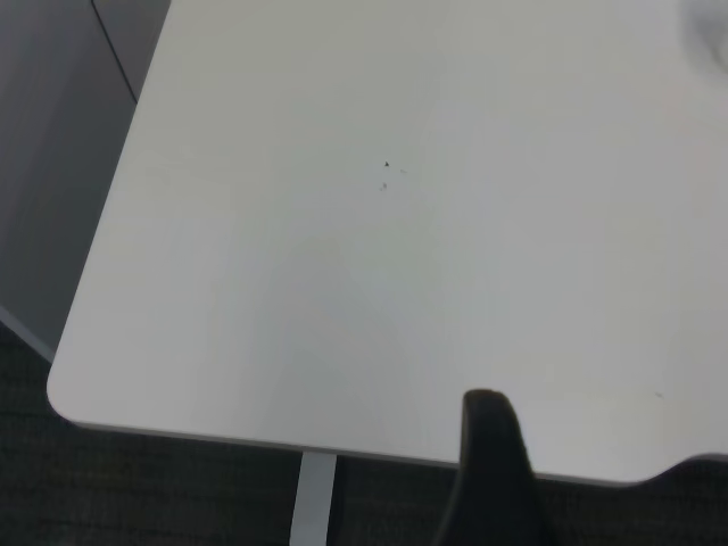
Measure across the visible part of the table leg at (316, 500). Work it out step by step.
True size ~ 6.0 cm
Endpoints: (296, 498), (330, 502)
Apparent size = sqrt((330 - 296)**2 + (502 - 498)**2) = 34 px
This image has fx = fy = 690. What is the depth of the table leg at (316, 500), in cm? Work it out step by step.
Depth = focal length * true size / apparent size = 690 * 6.0 / 34 = 121.8 cm
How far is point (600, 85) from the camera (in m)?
0.596
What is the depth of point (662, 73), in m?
0.602
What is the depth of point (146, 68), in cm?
111.9
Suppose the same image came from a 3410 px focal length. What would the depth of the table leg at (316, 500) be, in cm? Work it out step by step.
Depth = focal length * true size / apparent size = 3410 * 6.0 / 34 = 601.8 cm
